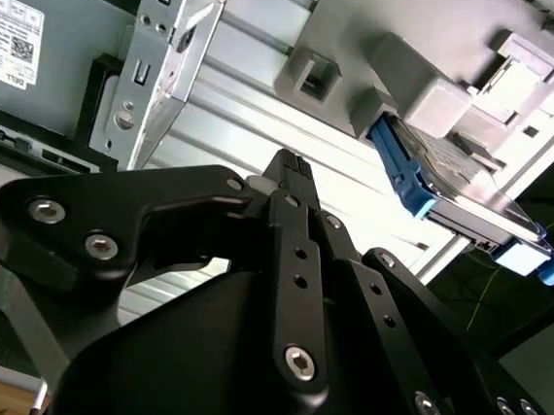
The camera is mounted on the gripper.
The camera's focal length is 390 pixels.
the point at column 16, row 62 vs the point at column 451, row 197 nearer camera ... the point at column 16, row 62
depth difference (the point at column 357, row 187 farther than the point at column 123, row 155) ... 0.208 m
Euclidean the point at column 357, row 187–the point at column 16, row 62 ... 0.312 m
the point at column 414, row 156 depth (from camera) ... 0.262 m
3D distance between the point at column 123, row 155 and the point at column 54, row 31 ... 0.066 m
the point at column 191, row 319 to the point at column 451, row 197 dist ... 0.200 m
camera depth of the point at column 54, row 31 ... 0.177 m
